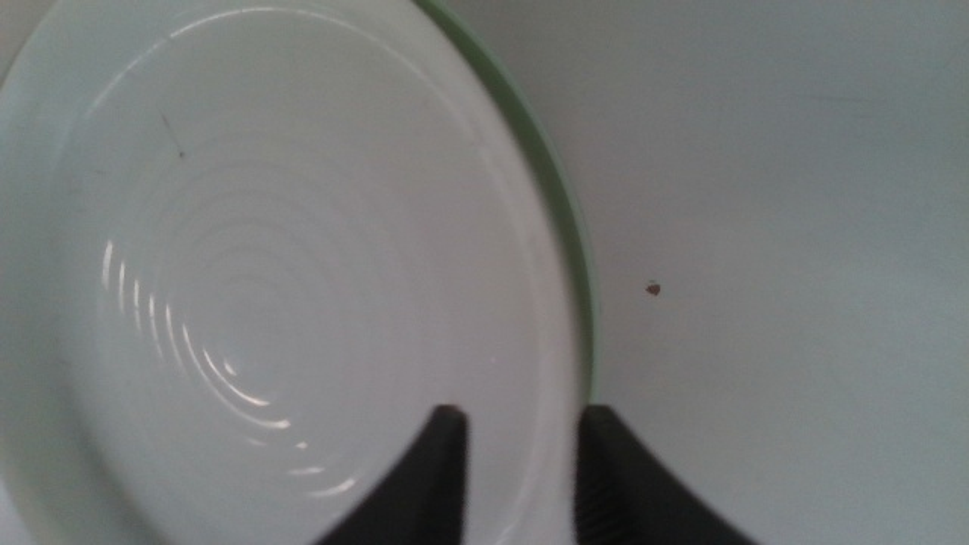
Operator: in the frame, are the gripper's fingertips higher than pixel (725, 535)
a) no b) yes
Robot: b)
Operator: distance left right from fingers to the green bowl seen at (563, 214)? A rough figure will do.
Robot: Right: 14 mm
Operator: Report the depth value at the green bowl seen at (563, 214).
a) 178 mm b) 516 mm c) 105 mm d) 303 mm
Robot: a)
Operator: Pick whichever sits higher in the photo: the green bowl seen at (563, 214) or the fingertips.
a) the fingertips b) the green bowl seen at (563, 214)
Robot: b)
